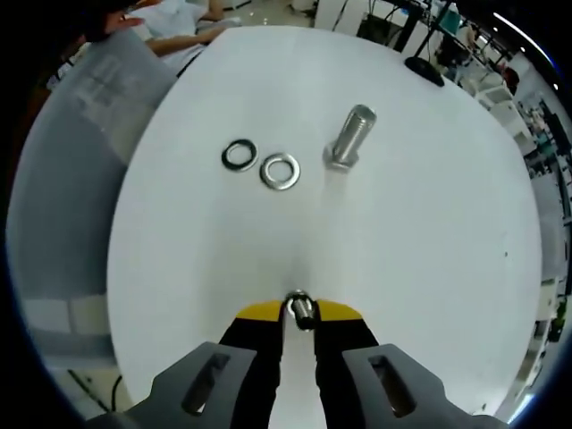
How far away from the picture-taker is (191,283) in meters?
0.135

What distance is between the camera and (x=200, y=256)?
0.141 m

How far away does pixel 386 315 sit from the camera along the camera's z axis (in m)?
0.138

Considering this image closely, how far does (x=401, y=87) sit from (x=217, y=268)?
1.183ft

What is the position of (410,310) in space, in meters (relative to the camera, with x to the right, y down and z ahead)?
(0.113, 0.087, 0.139)

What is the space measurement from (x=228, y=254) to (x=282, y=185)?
0.238 ft

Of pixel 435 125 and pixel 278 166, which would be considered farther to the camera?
pixel 435 125

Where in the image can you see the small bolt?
[303, 309]

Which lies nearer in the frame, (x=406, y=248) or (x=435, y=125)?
(x=406, y=248)

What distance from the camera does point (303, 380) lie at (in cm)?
12.0

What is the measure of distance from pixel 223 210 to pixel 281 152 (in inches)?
2.89

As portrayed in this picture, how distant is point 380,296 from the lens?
142 mm

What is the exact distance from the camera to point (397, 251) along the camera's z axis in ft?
0.498

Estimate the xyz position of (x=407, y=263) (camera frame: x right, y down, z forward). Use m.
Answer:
(0.107, 0.041, 0.150)

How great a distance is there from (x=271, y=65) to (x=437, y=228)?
299 millimetres

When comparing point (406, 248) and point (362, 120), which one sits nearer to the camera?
point (362, 120)

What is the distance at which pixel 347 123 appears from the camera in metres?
0.121

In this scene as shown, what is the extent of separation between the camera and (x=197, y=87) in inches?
7.48
